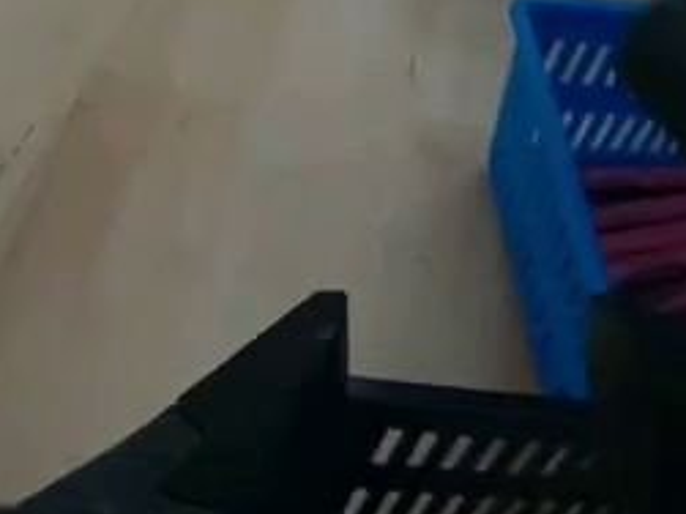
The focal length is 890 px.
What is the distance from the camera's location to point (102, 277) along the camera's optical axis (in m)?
0.216

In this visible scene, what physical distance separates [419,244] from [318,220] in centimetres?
2.9

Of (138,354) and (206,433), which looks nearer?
(206,433)

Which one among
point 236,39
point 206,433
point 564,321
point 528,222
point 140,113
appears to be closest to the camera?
point 206,433

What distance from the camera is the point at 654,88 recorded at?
0.547 feet

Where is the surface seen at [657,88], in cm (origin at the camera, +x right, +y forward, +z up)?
(6.1, 16.6, 3.2)

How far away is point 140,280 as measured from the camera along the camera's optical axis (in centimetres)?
21.9

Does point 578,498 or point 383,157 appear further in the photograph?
point 383,157

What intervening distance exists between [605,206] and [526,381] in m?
0.065

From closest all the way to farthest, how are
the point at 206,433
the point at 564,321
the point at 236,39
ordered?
1. the point at 206,433
2. the point at 564,321
3. the point at 236,39

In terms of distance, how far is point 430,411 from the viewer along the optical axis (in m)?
0.163

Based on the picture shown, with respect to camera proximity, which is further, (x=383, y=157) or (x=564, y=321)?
(x=383, y=157)

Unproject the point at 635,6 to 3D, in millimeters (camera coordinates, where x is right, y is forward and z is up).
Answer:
(80, 232, 68)

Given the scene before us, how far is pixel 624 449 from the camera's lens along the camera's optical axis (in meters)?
0.093

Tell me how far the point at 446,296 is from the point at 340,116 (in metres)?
0.064

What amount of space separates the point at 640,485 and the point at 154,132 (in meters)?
0.181

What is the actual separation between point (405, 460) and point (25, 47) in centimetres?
15.7

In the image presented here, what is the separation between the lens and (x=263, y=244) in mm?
232

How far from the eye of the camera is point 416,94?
273mm

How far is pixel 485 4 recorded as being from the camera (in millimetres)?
304

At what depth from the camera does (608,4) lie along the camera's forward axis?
232 millimetres

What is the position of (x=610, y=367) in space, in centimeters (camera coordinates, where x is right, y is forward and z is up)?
(2.9, 9.6, -1.2)
